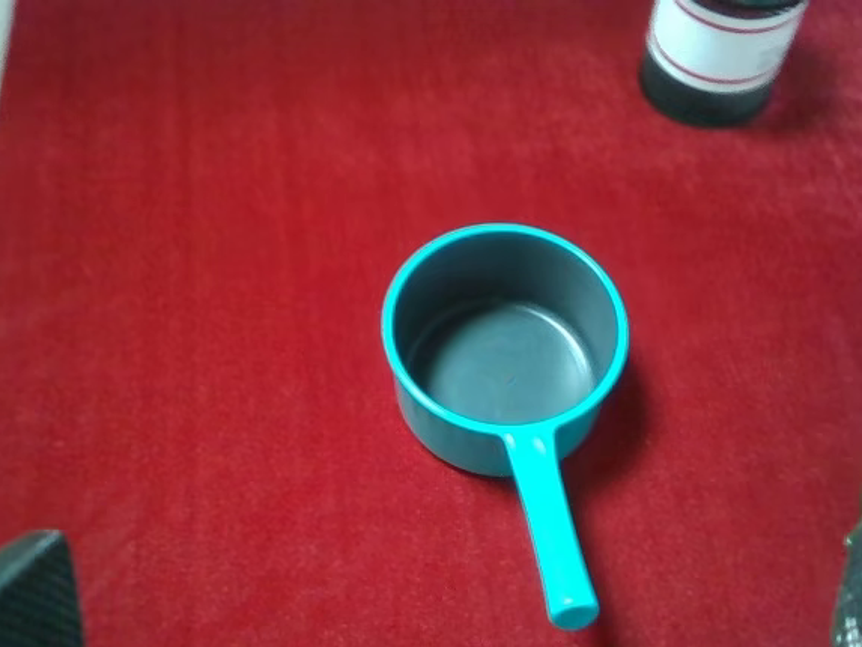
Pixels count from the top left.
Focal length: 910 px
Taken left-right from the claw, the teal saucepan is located 4.0 centimeters right.
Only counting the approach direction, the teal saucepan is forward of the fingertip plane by 35.4 centimeters.
